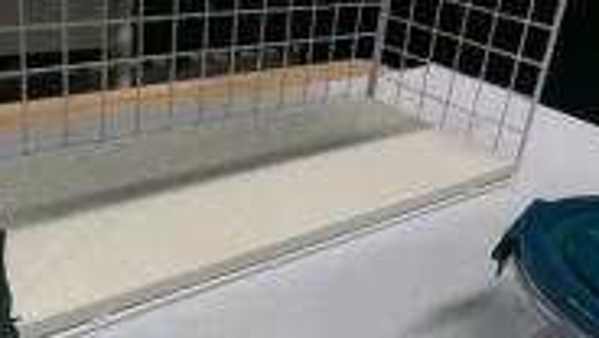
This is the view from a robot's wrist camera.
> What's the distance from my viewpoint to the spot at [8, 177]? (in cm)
Close to 39.9 cm.
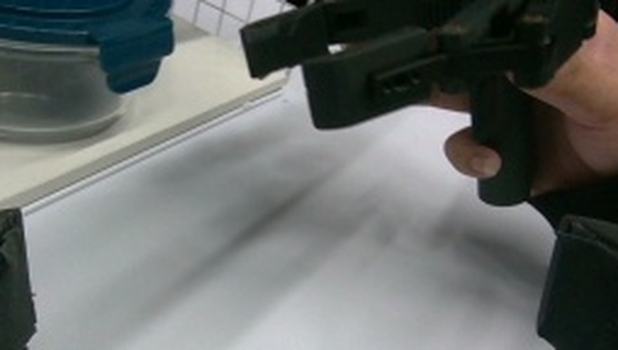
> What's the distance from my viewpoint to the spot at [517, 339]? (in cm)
Close to 27.8 cm.
